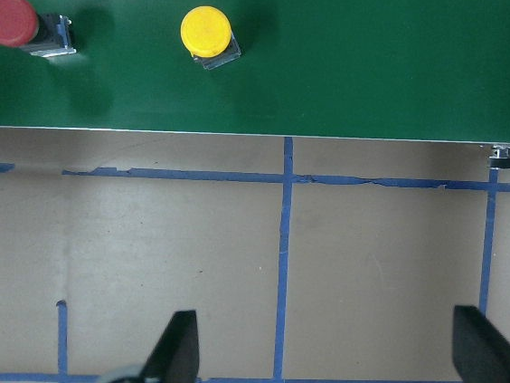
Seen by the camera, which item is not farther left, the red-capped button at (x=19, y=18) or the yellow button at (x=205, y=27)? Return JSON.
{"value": "the yellow button"}
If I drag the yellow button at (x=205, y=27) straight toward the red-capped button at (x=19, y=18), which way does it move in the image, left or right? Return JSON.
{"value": "left"}
